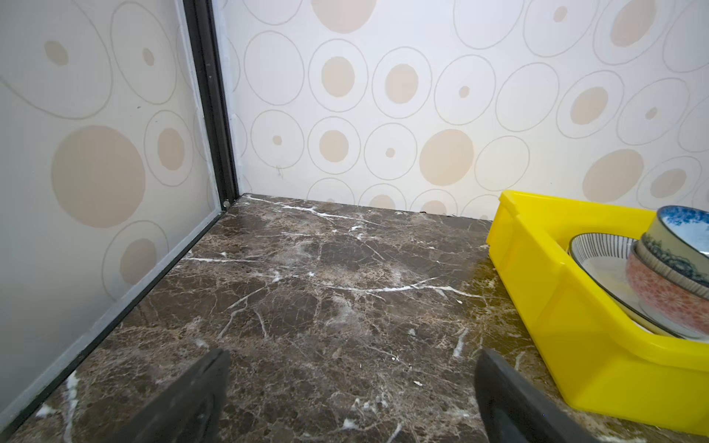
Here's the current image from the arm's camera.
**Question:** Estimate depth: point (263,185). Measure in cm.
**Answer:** I'd say 52.8 centimetres.

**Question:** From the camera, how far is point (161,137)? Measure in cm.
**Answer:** Maybe 35.5 centimetres.

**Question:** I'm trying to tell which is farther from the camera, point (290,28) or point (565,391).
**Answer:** Point (290,28) sits farther back.

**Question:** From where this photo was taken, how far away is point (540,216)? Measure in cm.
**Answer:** 36.4 centimetres or so.

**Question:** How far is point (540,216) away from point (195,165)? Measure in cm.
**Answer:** Looks like 55.9 centimetres.

